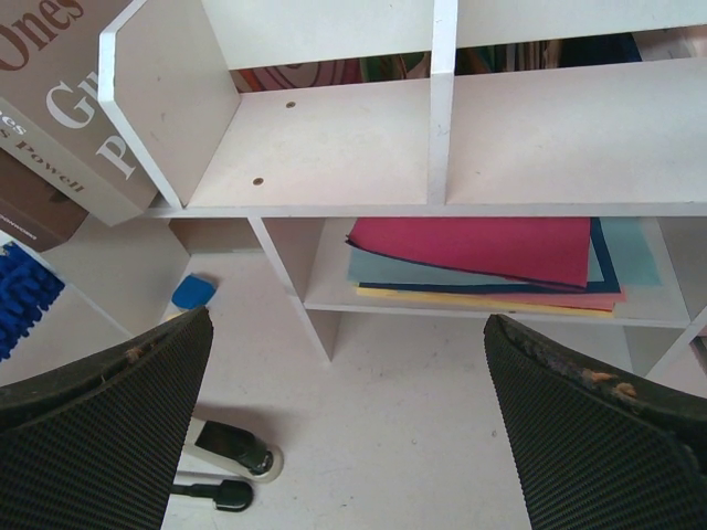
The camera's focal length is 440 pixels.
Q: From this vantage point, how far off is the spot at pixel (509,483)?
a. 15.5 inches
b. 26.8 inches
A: a
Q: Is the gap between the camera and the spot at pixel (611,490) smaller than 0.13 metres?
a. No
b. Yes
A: b
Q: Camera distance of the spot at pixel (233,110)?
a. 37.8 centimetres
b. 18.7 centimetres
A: a
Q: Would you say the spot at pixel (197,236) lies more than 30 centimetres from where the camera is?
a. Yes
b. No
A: a
